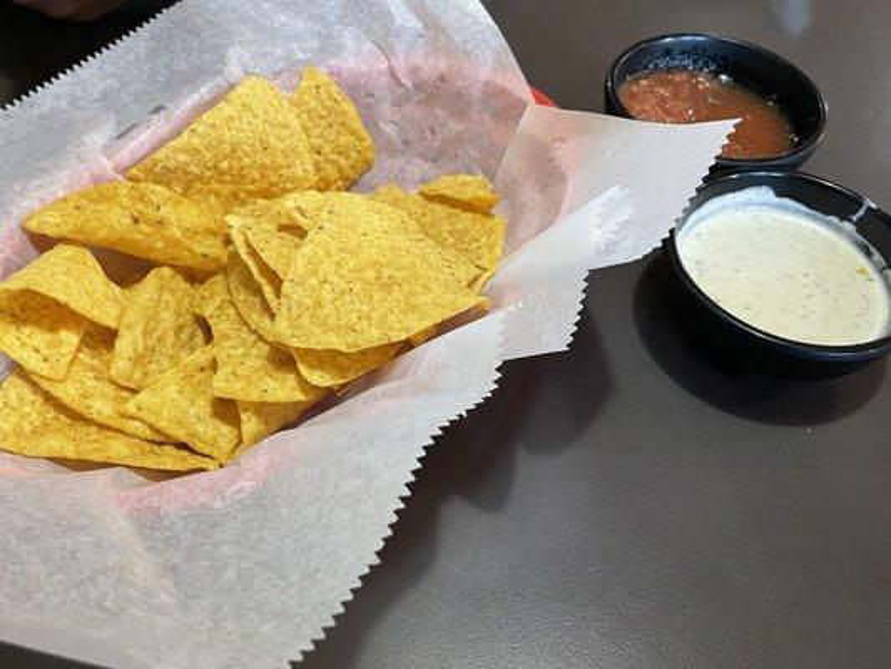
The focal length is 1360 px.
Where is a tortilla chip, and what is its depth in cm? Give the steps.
Position in the image: (368, 280)
Endpoints: (281, 293), (473, 268)
Size in the image = √((473 - 281)² + (293 - 268)²) = 194 px
Real size ≈ 6.7 cm
Distance = focal length · real size / size in the image = 1360 · 6.7 / 194 = 47.0 cm
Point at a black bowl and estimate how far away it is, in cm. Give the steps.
Position in the image: (743, 72)
Endpoints: (627, 49), (824, 119)
Size in the image = √((824 - 627)² + (119 - 49)²) = 209 px
Real size ≈ 9.0 cm
Distance = focal length · real size / size in the image = 1360 · 9.0 / 209 = 58.6 cm
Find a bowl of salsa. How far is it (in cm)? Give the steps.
Position in the image: (721, 96)
Endpoints: (614, 62), (824, 127)
Size in the image = √((824 - 614)² + (127 - 62)²) = 220 px
Real size ≈ 9.5 cm
Distance = focal length · real size / size in the image = 1360 · 9.5 / 220 = 58.7 cm
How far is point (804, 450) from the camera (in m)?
0.49
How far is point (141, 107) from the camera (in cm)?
52.2
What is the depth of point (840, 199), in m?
0.53
